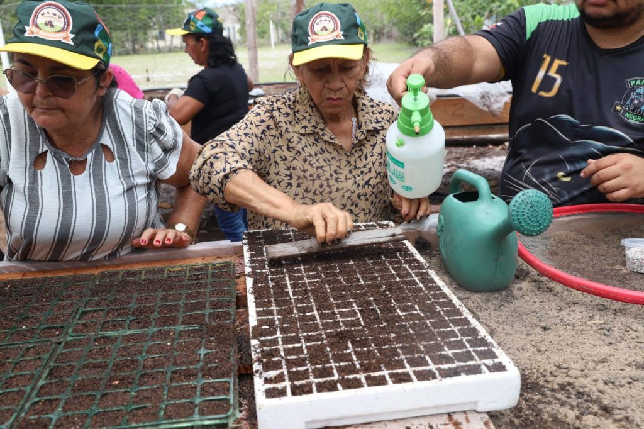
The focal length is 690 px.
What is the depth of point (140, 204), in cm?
157.6
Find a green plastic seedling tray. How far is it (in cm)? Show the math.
Pixel: (158, 299)
Opposite edges: (77, 313), (234, 289)
Apparent span = √((234 - 77)² + (313 - 289)²) = 159 px
Real span ≈ 29.2 cm
Distance from the camera = focal length · real span / apparent span = 690 · 29.2 / 159 = 126.7 cm
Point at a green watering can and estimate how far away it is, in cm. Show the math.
Pixel: (487, 231)
Opposite edges: (455, 278), (526, 190)
Apparent span = √((526 - 455)² + (278 - 190)²) = 113 px
Real span ≈ 21.9 cm
Distance from the camera = focal length · real span / apparent span = 690 · 21.9 / 113 = 133.7 cm
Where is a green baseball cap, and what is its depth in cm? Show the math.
Pixel: (199, 23)
Opposite edges: (165, 30), (221, 19)
Apparent span = √((221 - 165)² + (30 - 19)²) = 57 px
Real span ≈ 23.8 cm
Distance from the camera = focal length · real span / apparent span = 690 · 23.8 / 57 = 288.1 cm
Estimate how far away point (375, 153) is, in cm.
169.4
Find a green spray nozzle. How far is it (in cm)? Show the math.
Pixel: (415, 109)
Opposite edges: (415, 74), (415, 136)
Apparent span = 136 - 74 = 62 px
Real span ≈ 12.3 cm
Distance from the camera = focal length · real span / apparent span = 690 · 12.3 / 62 = 136.9 cm
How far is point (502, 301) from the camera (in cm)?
134.3
